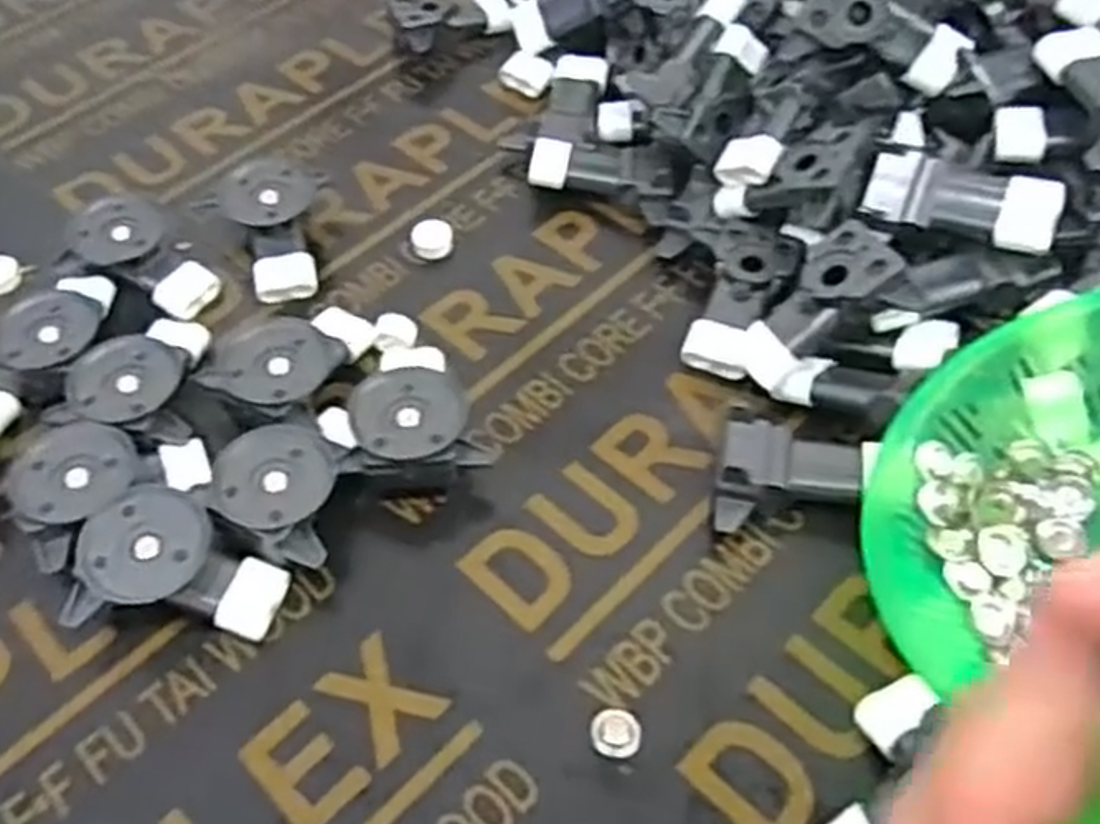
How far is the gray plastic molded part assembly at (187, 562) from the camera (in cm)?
37.4
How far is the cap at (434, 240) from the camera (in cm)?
49.2
